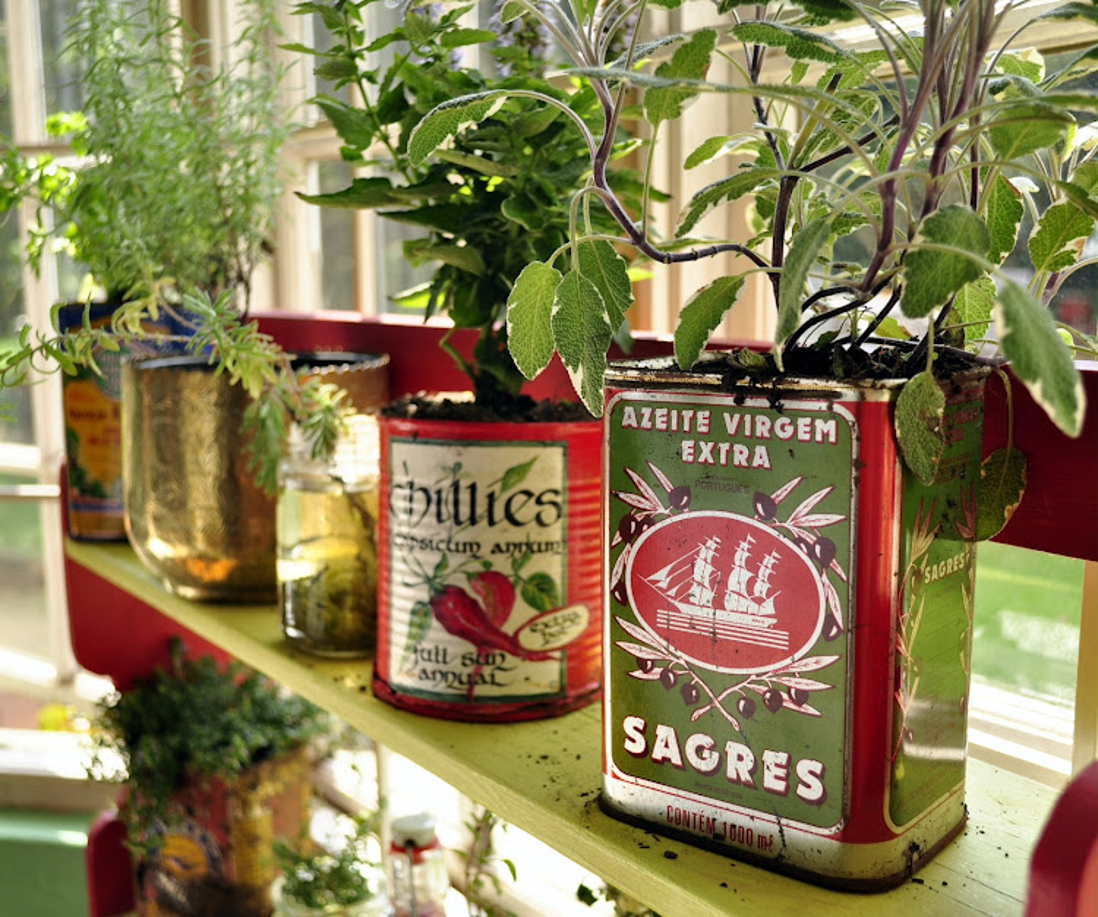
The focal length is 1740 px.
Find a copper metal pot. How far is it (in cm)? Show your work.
Location: (204, 475)
Edges: (192, 598), (213, 369)
Span in pixels = sqrt((213 - 192)^2 + (598 - 369)^2) = 230 px
Real span: about 14.1 cm
Depth = focal length * real span / span in pixels = 1740 * 14.1 / 230 = 106.7 cm
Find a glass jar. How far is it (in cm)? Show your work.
Location: (330, 544)
Edges: (327, 655), (353, 415)
Span in pixels = sqrt((353 - 327)^2 + (655 - 415)^2) = 241 px
Real span: about 13.7 cm
Depth = focal length * real span / span in pixels = 1740 * 13.7 / 241 = 98.9 cm
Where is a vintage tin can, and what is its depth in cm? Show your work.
Location: (786, 620)
Edges: (716, 356), (826, 884)
Span in pixels = sqrt((826 - 716)^2 + (884 - 356)^2) = 539 px
Real span: about 21.7 cm
Depth = focal length * real span / span in pixels = 1740 * 21.7 / 539 = 70.1 cm
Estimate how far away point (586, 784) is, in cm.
80.2
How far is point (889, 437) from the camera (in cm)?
66.8
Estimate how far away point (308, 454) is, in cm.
98.4
